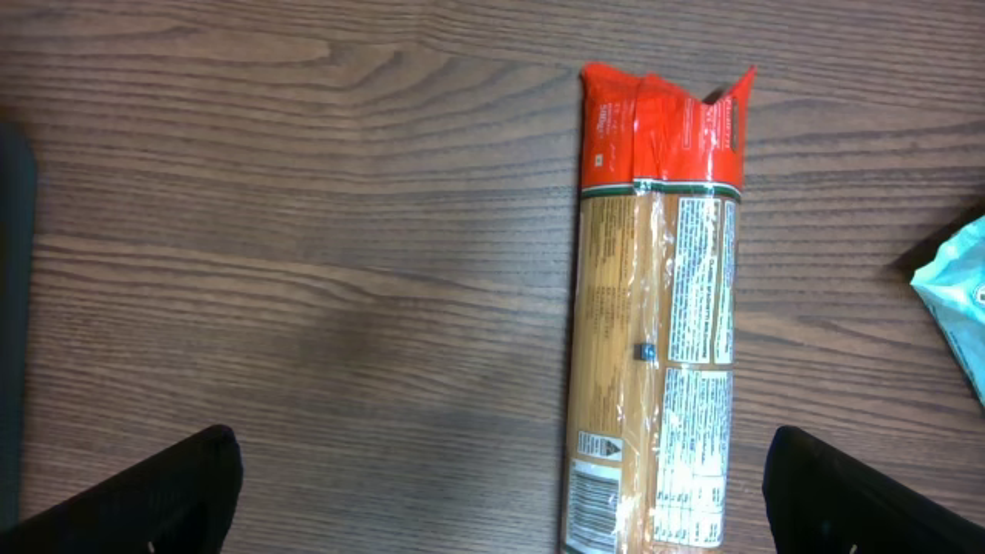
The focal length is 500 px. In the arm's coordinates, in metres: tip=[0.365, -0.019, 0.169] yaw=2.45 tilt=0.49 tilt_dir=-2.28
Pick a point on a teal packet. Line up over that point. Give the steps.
Teal packet: at (948, 279)
Going straight down, the gripper lands at: (490, 351)
Error right in the picture: about 0.240 m
Error up in the picture: about 0.041 m
Picture right, in the arm's axes = (cos(yaw), sin(yaw)) = (cos(2.45), sin(2.45)) = (-0.770, 0.638)
Picture up, in the arm's axes = (-sin(yaw), cos(yaw)) = (-0.638, -0.770)
Move = error right * picture right + error up * picture up = 0.240 * (-0.770, 0.638) + 0.041 * (-0.638, -0.770) = (-0.211, 0.122) m
Target = tip + move = (0.365, -0.019) + (-0.211, 0.122) = (0.154, 0.103) m
Length of the move = sqrt((-0.211)^2 + 0.122^2) = 0.244 m
Lined up before the move (within 0.02 m)? 0.244 >= 0.02, so no
